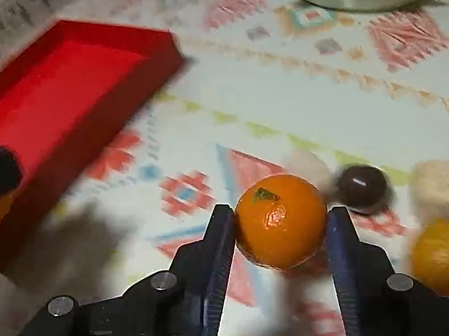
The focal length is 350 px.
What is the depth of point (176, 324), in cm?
6.8
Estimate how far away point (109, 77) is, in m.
0.303
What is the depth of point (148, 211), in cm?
19.8
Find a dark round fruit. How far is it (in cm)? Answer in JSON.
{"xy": [362, 186], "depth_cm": 16.2}
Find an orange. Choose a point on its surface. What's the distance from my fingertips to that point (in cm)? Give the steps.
Where the fingertips would meet: pixel (279, 220), depth ≈ 12.9 cm
Orange: pixel (281, 221), depth ≈ 11.2 cm
Ahead = object depth − fingertip depth = 11.2 − 12.9 = -1.7 cm
Right of the fingertips ≈ 0.0 cm
Down from the fingertips ≈ -0.4 cm
Total distance = √(ahead² + right² + down²) = √((-1.7)² + 0.0² + (-0.4)²) = 1.7 cm
